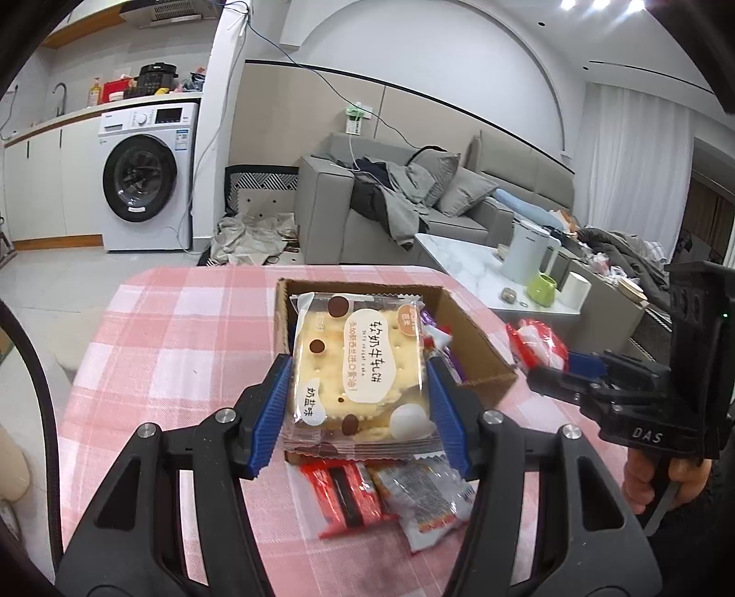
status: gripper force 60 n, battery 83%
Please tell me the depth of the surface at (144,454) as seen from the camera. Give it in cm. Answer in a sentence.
Its depth is about 5cm.

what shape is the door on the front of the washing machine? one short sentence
the washing machine door is round.

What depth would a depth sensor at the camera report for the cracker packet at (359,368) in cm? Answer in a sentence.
The cracker packet at (359,368) sits about 12cm away.

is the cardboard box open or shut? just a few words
open at the top

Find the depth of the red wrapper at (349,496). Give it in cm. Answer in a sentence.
That's 22cm.

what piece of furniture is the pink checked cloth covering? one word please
table

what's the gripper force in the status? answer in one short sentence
the gripper force is 60 n.

